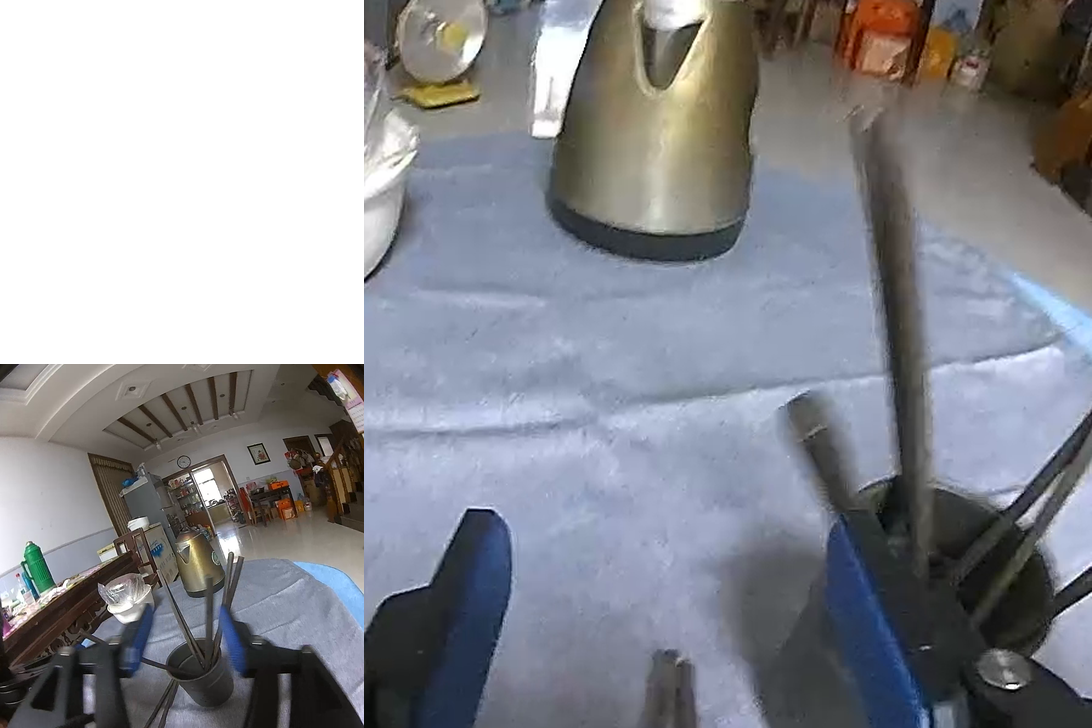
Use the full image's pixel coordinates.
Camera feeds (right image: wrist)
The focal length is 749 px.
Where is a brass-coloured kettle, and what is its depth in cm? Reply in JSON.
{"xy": [651, 110], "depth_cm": 48.6}
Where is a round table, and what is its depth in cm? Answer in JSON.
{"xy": [422, 424], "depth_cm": 37.3}
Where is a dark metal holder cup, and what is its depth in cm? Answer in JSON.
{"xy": [816, 700], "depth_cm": 23.0}
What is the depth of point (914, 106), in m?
3.453
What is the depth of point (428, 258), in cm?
50.4
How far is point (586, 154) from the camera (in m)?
0.519
